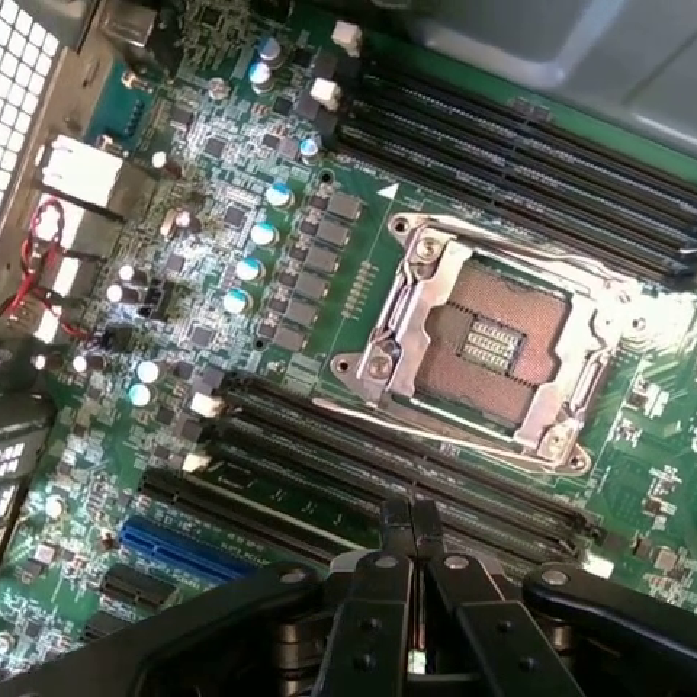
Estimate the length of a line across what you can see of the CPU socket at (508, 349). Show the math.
Actual size ≈ 8.3 cm
Endpoints: (381, 311), (601, 377)
Size in the image = √((601 − 381)² + (377 − 311)²) = 230 px
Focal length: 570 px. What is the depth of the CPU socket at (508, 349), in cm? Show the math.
Depth = focal length × actual size / size in the image = 570 × 8.3 / 230 = 20.6 cm
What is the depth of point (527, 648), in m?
0.08
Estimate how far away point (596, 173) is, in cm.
20.4
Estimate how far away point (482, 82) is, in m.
0.20
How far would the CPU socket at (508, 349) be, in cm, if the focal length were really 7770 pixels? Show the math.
Depth = focal length × actual size / size in the image = 7770 × 8.3 / 230 = 280.4 cm
